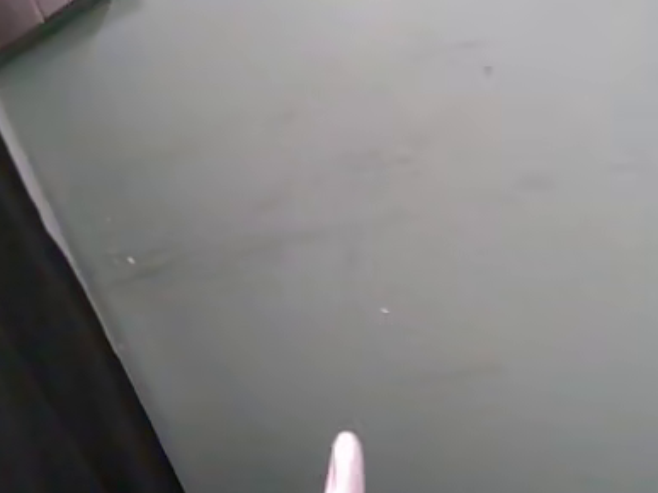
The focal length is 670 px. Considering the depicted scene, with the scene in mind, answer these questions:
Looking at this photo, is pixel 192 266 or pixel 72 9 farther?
pixel 192 266

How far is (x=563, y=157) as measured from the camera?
0.640m

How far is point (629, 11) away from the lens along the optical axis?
22.97 inches

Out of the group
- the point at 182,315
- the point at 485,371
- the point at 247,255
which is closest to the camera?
the point at 485,371

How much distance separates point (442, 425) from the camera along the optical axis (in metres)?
0.780

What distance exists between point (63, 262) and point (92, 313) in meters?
0.080

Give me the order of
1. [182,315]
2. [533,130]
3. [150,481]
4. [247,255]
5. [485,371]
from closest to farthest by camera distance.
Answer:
[533,130], [485,371], [247,255], [182,315], [150,481]

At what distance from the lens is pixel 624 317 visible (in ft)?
2.185

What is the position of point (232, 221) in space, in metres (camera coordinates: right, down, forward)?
(-0.116, -0.029, 0.795)

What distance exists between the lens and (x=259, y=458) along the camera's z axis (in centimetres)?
90.8

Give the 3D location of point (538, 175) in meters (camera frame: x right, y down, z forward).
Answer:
(0.197, -0.066, 0.653)

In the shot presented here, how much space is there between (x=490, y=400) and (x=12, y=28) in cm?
69.5

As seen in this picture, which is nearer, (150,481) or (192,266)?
(192,266)

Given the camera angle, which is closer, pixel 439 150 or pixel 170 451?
pixel 439 150

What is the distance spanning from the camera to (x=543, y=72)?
0.623 meters

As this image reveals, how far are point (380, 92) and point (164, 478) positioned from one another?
0.629m

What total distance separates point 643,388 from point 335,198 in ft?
1.207

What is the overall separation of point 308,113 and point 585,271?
0.320 metres

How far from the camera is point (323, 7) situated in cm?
67.2

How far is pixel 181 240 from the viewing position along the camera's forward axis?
833 millimetres

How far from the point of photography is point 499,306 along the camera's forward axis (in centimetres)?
70.9

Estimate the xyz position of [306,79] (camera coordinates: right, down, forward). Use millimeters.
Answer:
(-24, -172, 702)

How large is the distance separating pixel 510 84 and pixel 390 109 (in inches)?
4.60
